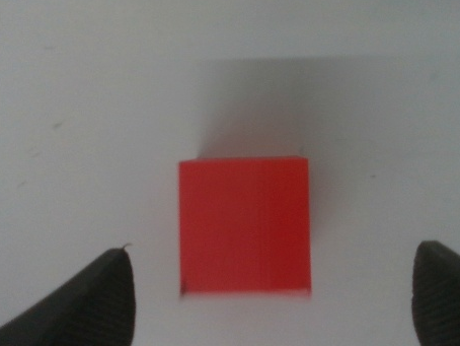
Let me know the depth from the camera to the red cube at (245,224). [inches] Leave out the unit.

7

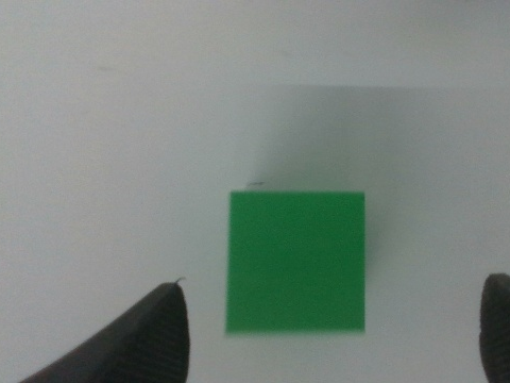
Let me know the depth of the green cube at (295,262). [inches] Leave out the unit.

7

